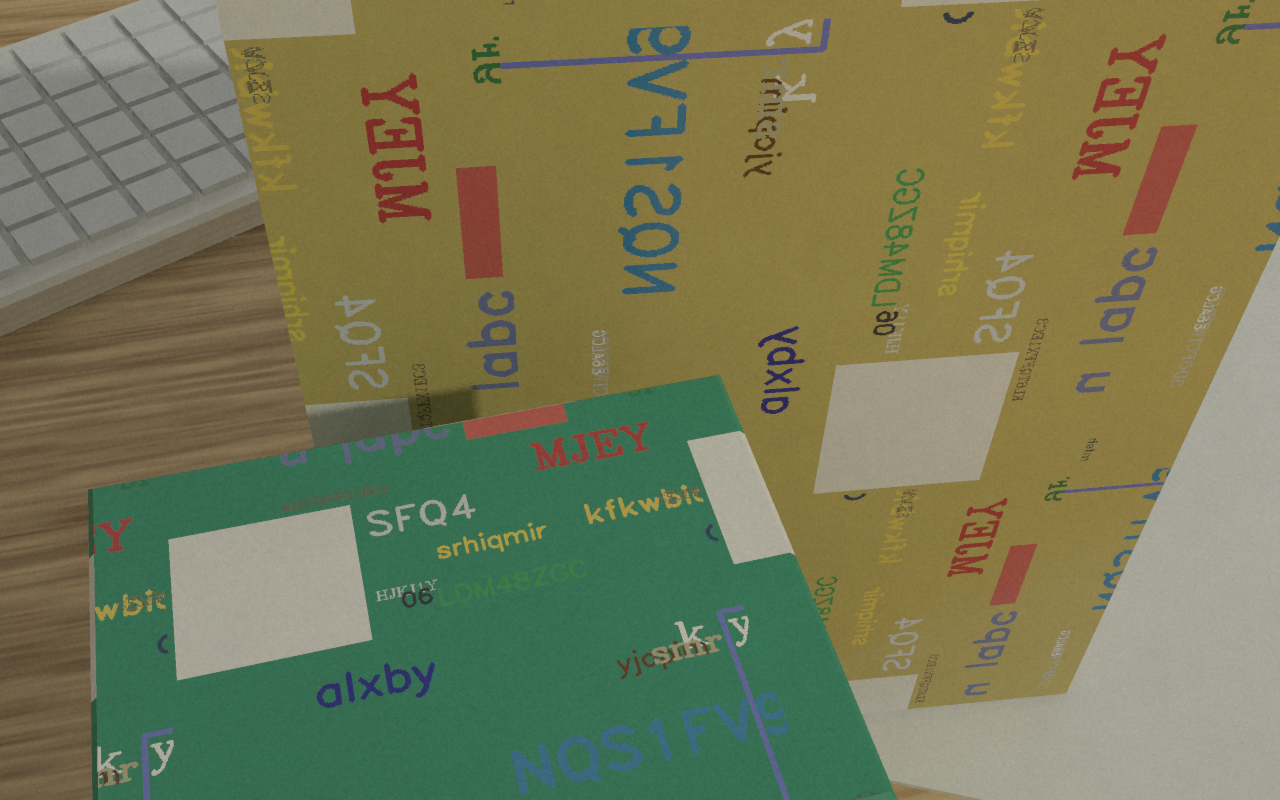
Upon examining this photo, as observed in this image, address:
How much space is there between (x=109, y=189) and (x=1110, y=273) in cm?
33.4

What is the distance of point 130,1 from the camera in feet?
1.850

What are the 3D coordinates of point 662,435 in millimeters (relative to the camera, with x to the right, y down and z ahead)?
(3, 5, 192)

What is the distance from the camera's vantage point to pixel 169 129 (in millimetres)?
482

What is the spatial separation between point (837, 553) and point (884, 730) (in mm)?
73

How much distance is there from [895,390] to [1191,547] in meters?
0.170

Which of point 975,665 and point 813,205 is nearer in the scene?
point 813,205

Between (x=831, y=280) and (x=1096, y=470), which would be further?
(x=1096, y=470)

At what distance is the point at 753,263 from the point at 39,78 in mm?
359

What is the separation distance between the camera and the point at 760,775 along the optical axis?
0.159 metres

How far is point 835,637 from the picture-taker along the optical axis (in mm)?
327

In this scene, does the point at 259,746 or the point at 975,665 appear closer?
the point at 259,746

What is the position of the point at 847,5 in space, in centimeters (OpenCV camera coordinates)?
(2.9, -5.6, 20.3)

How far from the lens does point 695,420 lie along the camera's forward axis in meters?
0.194

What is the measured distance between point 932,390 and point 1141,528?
75 mm

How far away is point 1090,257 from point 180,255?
1.022 ft

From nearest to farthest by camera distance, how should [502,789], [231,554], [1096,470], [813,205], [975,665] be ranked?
[502,789]
[231,554]
[813,205]
[1096,470]
[975,665]

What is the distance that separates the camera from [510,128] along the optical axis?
0.211m

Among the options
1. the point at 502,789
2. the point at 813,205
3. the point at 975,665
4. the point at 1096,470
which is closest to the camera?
the point at 502,789

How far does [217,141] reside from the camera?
1.570 ft

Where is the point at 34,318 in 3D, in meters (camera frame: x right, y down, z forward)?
(-0.186, -0.025, 0.440)

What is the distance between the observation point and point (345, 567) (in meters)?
0.177

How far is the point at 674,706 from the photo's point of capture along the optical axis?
165mm
